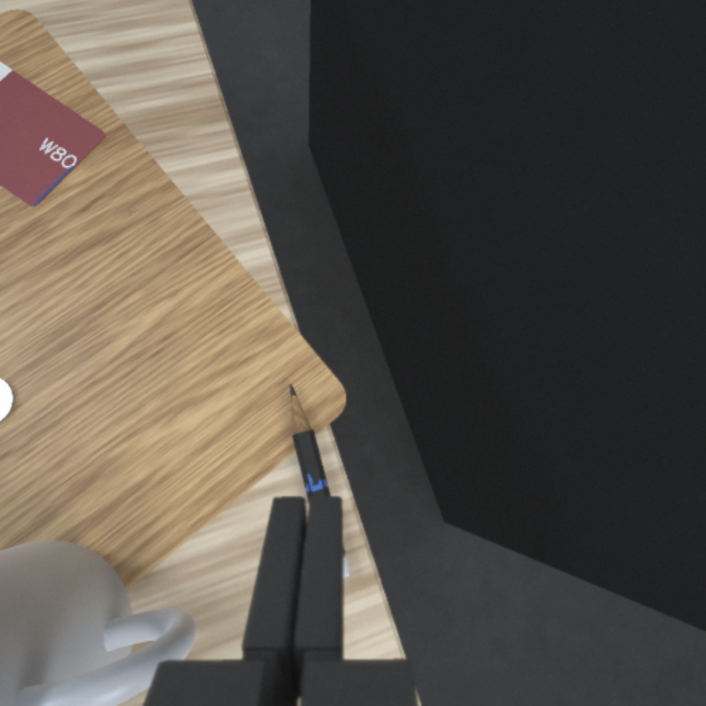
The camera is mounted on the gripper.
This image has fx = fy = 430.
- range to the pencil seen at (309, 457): 0.189 metres
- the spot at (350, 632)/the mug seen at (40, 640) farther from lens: The spot at (350, 632)
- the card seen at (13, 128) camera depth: 0.223 metres
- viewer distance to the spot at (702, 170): 0.281 metres
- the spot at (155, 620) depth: 0.151 metres
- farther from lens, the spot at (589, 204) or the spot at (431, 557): The spot at (431, 557)
